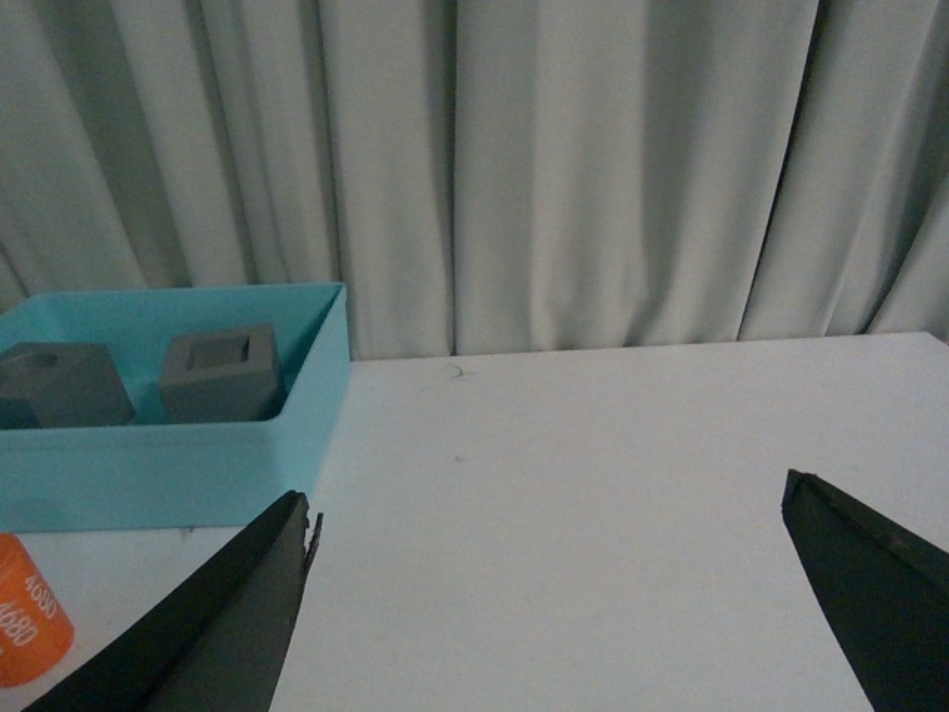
**After rotating the image 180 degrees, would the orange cylinder at pixel column 34, row 623 be shown higher than the square-recess cube at pixel column 223, row 377? Format: JSON**
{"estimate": "yes"}

**Should I advise someone starting from the square-recess cube at pixel column 223, row 377 to search to the left in the image for the orange cylinder at pixel column 34, row 623? Format: JSON**
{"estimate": "yes"}

**If the image were flipped only top to bottom, which side of the square-recess cube at pixel column 223, row 377 would the orange cylinder at pixel column 34, row 623 be on, right or left? Format: JSON**
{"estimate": "left"}

